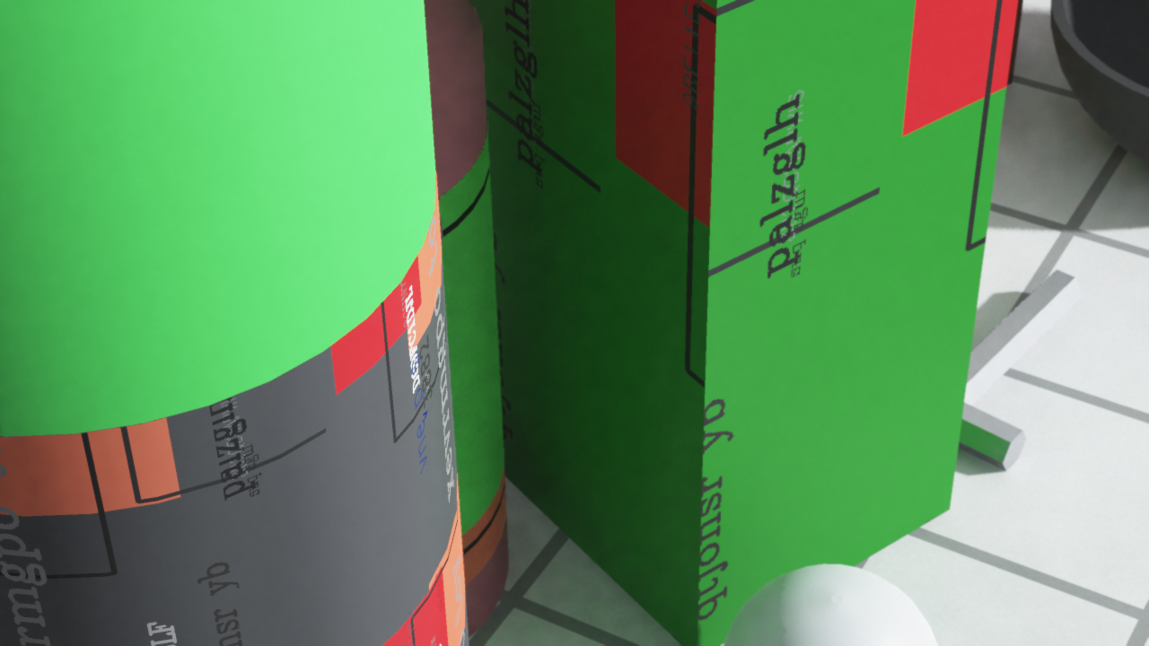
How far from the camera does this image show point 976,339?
49.2 centimetres

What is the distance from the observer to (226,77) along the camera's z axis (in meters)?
0.222

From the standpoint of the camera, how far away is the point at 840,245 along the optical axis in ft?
1.234

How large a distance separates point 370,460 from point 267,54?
64 mm

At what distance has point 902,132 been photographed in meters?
0.370

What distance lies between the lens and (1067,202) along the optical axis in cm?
53.1

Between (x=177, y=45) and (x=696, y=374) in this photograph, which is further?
(x=696, y=374)

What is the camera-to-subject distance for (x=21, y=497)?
0.248 meters

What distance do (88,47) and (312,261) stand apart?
0.137 feet

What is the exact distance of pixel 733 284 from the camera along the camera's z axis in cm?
36.3

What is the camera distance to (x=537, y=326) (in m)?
0.417

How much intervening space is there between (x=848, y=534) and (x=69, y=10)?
0.253m

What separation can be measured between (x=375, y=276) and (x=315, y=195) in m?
0.019

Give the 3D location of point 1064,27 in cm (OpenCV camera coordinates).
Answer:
(11.9, -7.2, 52.6)

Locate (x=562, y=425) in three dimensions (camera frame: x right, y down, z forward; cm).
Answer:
(-0.2, 2.0, 42.6)

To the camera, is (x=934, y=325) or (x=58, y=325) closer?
(x=58, y=325)
